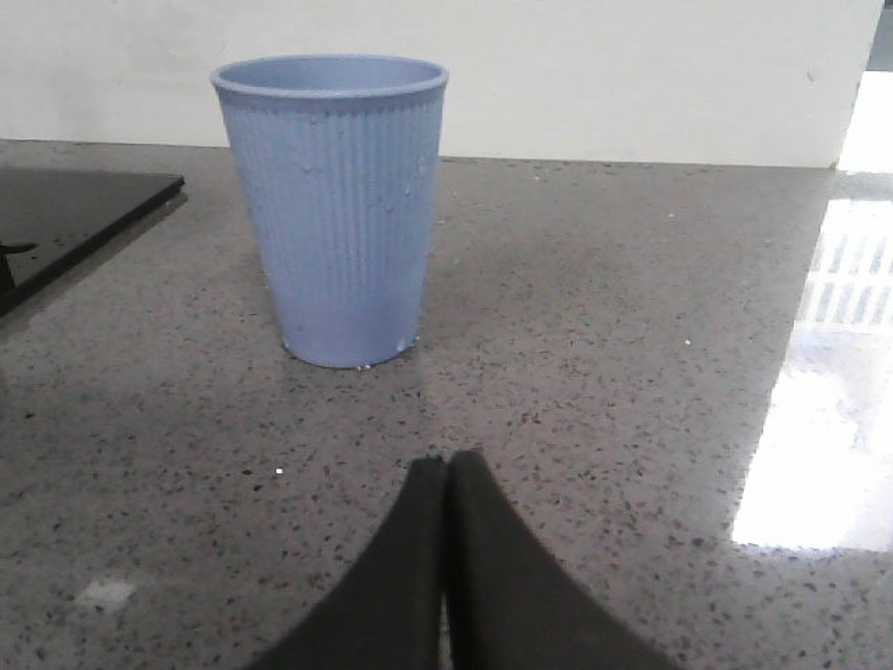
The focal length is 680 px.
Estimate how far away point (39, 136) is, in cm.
57.5
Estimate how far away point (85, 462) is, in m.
0.221
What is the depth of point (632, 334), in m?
0.300
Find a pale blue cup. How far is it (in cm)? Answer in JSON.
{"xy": [334, 210], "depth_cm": 23.2}
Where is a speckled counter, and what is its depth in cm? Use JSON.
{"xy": [616, 351], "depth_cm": 28.7}
